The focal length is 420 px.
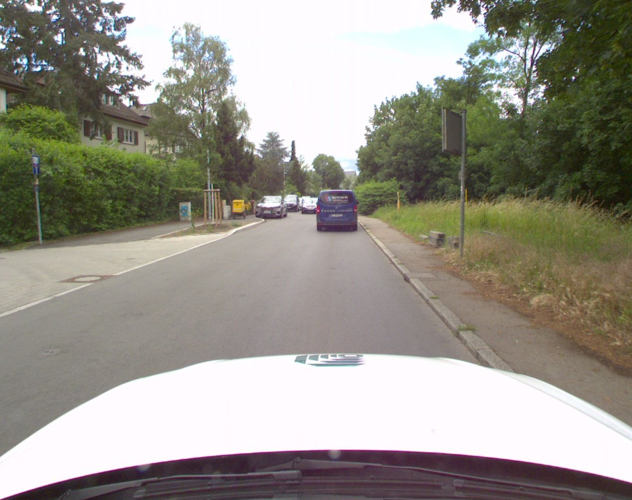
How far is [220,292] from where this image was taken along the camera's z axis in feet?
22.8

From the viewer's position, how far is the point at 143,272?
8.99 metres

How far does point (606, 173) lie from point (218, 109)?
27589 mm

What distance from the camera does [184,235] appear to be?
1735cm

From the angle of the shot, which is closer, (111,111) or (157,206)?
(157,206)

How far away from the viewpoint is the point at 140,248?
13.0 metres

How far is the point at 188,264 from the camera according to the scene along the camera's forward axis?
32.6 feet

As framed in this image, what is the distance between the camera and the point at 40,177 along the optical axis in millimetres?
14025

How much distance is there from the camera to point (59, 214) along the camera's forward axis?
1545 cm

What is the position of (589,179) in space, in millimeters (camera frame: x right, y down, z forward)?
(11695, -3006, 17484)

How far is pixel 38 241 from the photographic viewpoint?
579 inches

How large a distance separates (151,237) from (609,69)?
49.9 ft

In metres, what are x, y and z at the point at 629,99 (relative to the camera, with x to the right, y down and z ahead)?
(13.56, -6.39, 17.22)

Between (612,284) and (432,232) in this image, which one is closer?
(612,284)

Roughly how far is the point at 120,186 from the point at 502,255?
56.2 ft

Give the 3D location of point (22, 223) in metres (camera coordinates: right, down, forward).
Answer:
(-9.97, -0.94, 14.46)

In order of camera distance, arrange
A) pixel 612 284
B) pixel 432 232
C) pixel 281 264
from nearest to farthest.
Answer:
pixel 612 284 < pixel 281 264 < pixel 432 232

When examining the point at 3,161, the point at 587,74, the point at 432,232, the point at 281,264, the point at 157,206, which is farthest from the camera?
the point at 157,206

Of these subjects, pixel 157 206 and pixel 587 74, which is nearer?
pixel 587 74

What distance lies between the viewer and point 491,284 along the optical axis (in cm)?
683

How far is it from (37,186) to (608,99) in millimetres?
21180

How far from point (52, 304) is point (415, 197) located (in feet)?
111

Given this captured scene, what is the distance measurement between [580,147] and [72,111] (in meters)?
28.1
